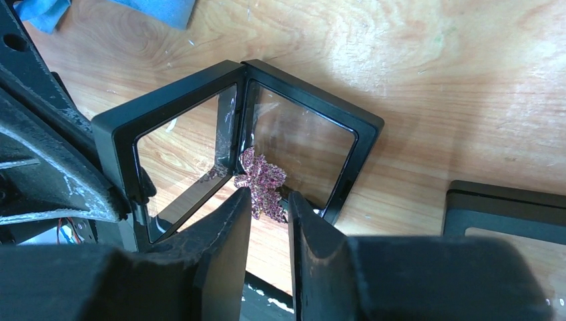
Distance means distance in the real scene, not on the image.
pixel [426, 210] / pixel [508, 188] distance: 1.2 in
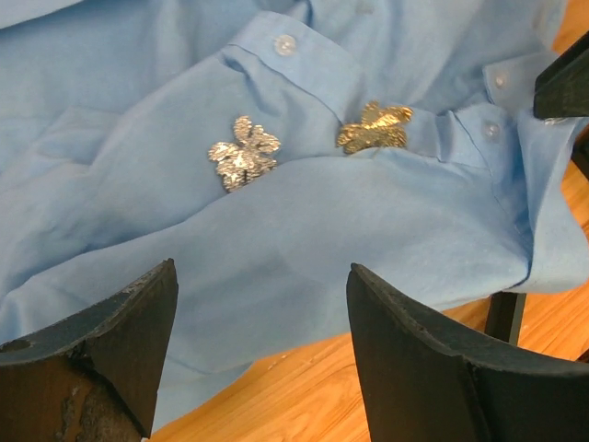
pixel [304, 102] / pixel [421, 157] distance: 2.7 in
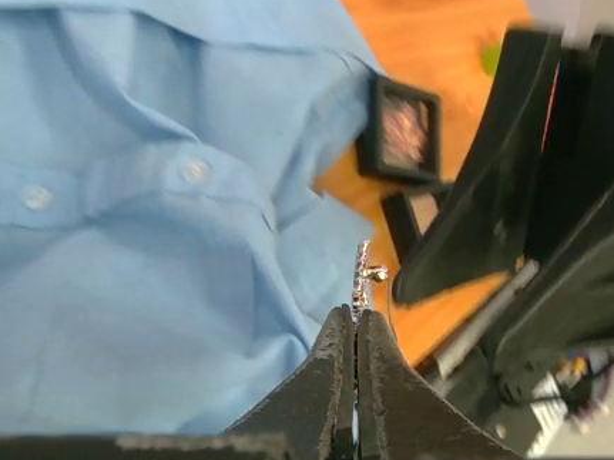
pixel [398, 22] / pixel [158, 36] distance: 10.1 in
